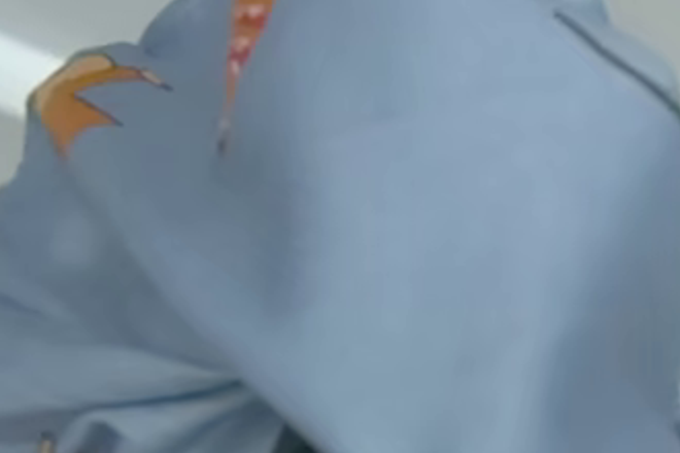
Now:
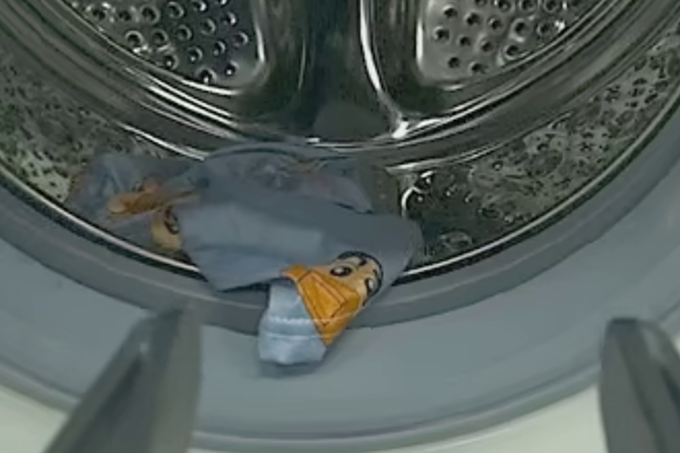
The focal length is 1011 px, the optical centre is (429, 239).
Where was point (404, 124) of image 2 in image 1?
out of view
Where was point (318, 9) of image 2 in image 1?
out of view
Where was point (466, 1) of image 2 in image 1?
out of view
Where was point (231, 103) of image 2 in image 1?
out of view
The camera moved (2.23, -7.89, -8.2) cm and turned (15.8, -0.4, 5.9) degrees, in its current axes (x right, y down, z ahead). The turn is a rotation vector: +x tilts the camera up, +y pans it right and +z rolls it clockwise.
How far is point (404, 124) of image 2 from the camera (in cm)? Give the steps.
Match in image 1: out of view, so can't triangulate
Depth by eye: about 68.6 cm
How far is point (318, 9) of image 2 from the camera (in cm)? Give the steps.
Match in image 1: out of view, so can't triangulate
Depth by eye: about 65.3 cm
